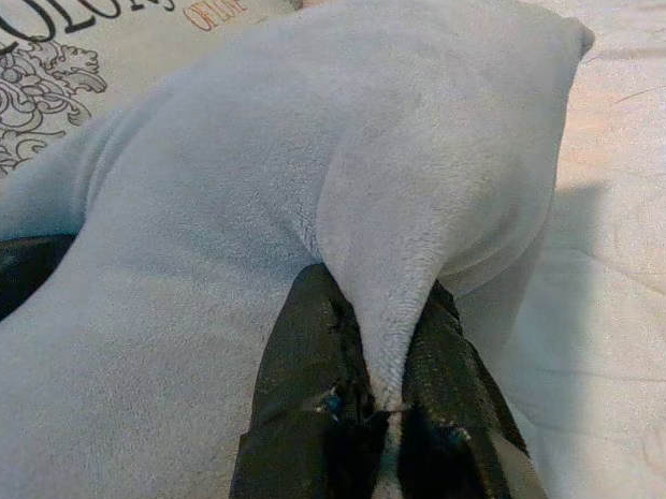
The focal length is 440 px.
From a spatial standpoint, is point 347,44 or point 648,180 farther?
point 648,180

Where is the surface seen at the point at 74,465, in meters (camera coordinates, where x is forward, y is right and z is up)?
(0.076, -0.045, -0.037)

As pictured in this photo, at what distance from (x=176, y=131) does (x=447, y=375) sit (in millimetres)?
96

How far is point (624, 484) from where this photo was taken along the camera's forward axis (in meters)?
0.20

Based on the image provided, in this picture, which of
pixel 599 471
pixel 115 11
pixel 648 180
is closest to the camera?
pixel 599 471

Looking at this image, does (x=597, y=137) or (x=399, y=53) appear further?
(x=597, y=137)

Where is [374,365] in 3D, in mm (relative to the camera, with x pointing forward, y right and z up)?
(66, 6, -18)

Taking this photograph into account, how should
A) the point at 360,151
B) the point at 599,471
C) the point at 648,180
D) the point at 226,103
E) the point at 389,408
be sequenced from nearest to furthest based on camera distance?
1. the point at 389,408
2. the point at 360,151
3. the point at 226,103
4. the point at 599,471
5. the point at 648,180

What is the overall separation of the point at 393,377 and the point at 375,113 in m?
0.06

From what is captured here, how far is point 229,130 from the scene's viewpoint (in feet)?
0.36

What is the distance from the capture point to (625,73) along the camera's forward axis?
45.8cm

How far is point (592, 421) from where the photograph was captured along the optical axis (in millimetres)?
218

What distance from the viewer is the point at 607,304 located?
264 mm

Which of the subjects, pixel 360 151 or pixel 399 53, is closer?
pixel 360 151

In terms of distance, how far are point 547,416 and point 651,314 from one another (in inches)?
3.42

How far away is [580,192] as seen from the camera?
1.140 feet

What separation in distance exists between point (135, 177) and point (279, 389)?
8.3 centimetres

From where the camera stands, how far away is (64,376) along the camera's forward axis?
87 mm

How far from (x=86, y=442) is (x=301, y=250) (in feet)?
0.18

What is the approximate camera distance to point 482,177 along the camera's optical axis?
8.2cm

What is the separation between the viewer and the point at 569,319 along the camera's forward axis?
0.872 ft

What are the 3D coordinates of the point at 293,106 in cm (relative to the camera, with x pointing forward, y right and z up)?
(10.5, -1.0, 3.4)

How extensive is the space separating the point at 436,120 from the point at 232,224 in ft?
0.17
